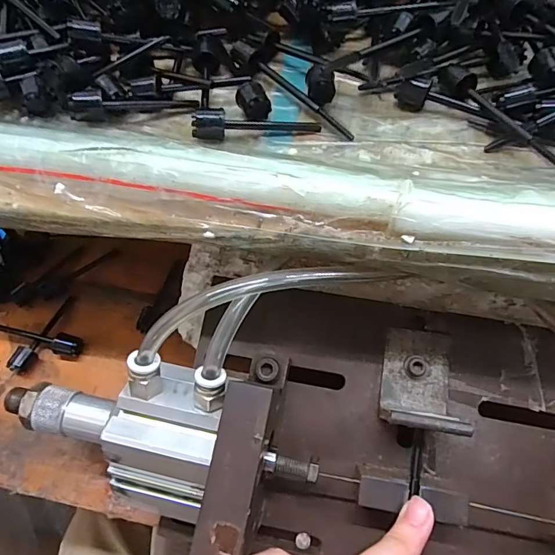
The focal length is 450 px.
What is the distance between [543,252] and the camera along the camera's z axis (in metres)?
0.178

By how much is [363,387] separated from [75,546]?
352 mm

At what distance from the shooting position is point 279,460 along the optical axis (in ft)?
0.705

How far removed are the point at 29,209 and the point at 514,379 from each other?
26.4 centimetres

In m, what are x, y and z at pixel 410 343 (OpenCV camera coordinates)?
(0.074, 0.037, 0.248)

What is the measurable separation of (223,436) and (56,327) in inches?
7.88

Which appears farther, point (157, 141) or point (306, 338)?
point (306, 338)

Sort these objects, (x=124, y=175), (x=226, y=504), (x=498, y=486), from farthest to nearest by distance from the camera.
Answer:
(x=498, y=486)
(x=124, y=175)
(x=226, y=504)

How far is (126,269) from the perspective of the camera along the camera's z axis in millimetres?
351

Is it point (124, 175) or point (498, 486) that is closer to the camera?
point (124, 175)

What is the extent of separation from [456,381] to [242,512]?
0.450 feet

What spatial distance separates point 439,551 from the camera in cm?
22.9

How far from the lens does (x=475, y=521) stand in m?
0.228

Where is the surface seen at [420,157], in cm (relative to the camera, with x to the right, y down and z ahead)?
(6.7, -5.7, 21.1)

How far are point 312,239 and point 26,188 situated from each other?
0.138m

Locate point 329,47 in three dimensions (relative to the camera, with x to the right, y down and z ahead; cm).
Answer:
(3.0, -13.1, 25.4)

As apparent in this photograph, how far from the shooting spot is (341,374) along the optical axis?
0.834ft

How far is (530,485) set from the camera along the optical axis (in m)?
0.230

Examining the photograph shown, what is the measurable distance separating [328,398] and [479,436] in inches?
3.23

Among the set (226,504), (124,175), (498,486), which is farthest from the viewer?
(498,486)

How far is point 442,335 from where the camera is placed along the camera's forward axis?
0.248 m

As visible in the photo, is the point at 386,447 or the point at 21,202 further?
the point at 386,447

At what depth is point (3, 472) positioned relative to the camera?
279 millimetres
